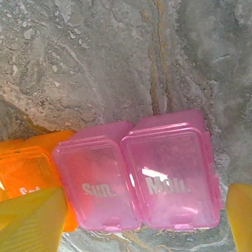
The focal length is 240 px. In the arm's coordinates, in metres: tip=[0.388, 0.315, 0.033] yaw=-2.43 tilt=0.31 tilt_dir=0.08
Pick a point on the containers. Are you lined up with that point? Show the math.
Containers: pixel (137, 176)
Going straight down, the gripper lands at: (146, 196)
Offset right in the picture: about 0.000 m
Offset up in the picture: about 0.013 m
Picture right, in the arm's axes = (cos(yaw), sin(yaw)) = (cos(-2.43), sin(-2.43)) = (-0.757, -0.653)
Picture up, in the arm's axes = (-sin(yaw), cos(yaw)) = (0.653, -0.757)
Move = offset right * picture right + offset up * picture up = 0.000 * (-0.757, -0.653) + 0.013 * (0.653, -0.757) = (0.008, -0.010) m
Target = tip + move = (0.388, 0.315) + (0.008, -0.010) = (0.396, 0.305) m
Length of the move = sqrt(0.008^2 + (-0.010)^2) = 0.013 m
Lined up (within 0.02 m)? 0.013 < 0.02, so yes
